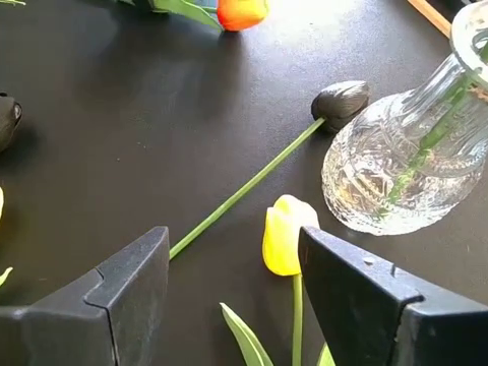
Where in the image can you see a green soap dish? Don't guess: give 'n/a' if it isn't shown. n/a
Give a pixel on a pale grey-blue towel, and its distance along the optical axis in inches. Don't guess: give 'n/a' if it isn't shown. n/a
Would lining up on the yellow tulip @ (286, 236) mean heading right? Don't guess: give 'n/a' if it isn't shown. Yes
